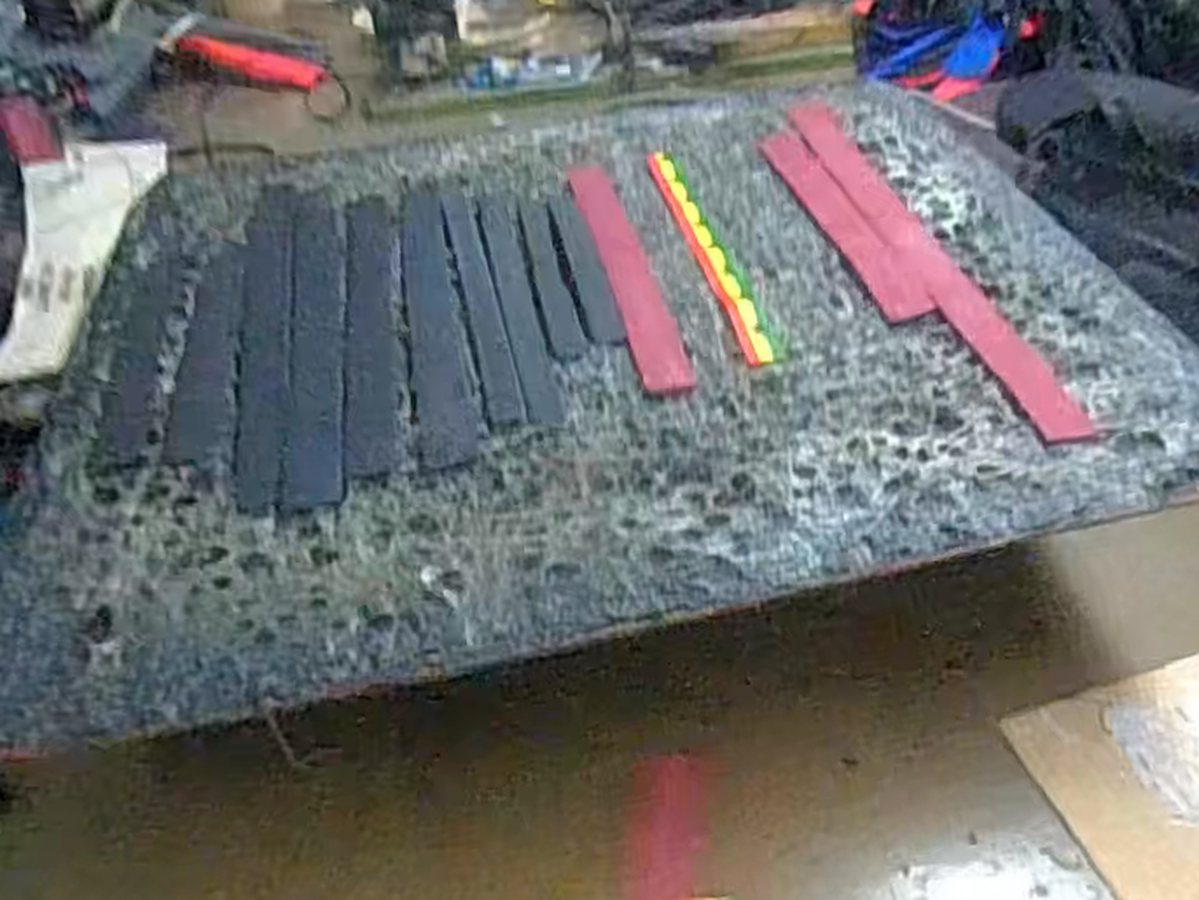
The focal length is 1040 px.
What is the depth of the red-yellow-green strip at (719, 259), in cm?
62.3
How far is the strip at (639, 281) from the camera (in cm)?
61.0
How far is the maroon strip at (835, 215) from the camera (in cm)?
62.9
